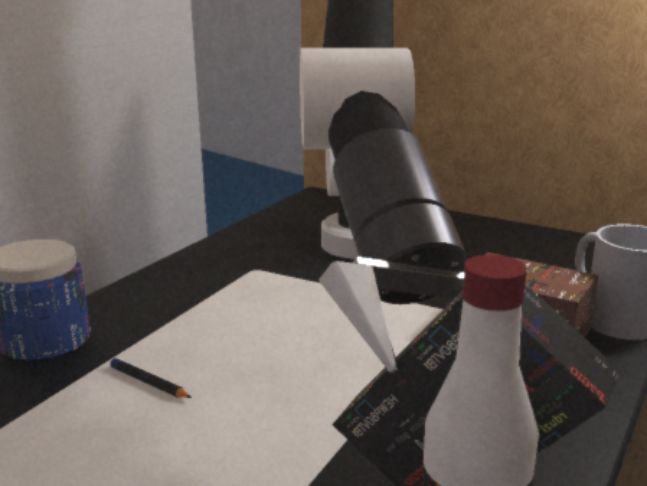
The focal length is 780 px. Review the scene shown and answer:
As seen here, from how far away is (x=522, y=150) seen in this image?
1.088 meters

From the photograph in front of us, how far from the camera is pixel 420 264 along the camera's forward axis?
0.529m

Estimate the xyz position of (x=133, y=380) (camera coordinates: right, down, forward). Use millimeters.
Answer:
(-175, 127, 721)

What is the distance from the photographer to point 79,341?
2.527 ft

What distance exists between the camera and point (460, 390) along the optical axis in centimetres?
38.5

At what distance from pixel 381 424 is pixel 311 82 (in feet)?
0.878

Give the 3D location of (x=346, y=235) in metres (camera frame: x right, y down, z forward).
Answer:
(0.029, -0.009, 0.978)

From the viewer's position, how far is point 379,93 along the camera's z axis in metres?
0.610

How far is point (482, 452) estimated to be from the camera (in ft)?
1.243

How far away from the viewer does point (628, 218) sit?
104.0 cm

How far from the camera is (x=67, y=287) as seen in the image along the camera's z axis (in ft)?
2.439
